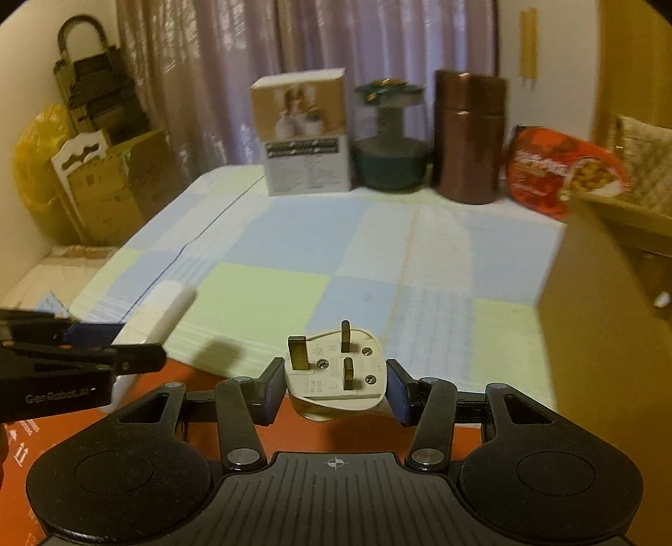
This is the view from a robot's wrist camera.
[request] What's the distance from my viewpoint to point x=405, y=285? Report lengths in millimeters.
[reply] 314 millimetres
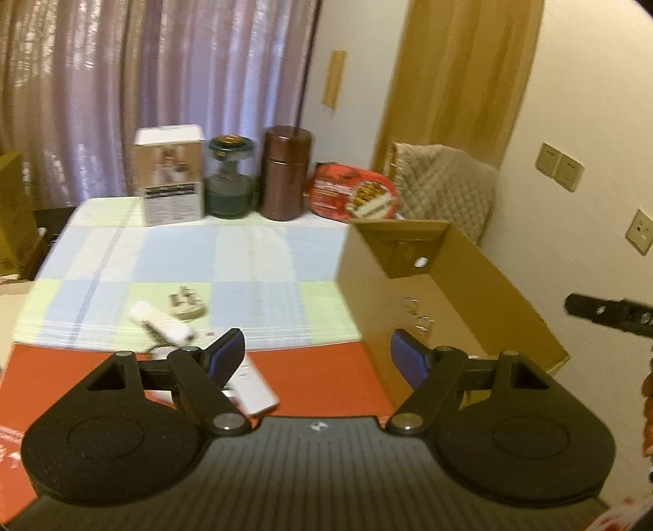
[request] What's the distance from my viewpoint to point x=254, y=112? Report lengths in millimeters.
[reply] 1347 millimetres
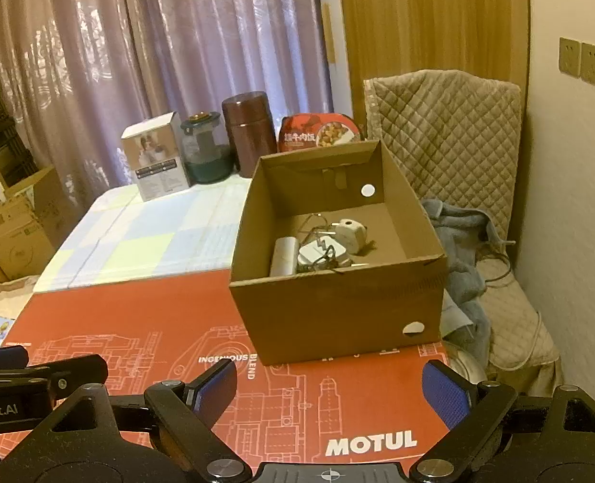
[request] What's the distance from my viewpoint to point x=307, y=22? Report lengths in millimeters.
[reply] 1442 millimetres
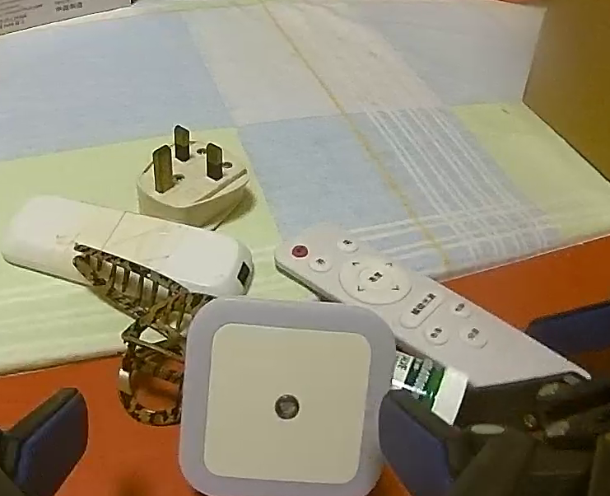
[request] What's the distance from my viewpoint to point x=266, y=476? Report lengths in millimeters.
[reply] 186 millimetres
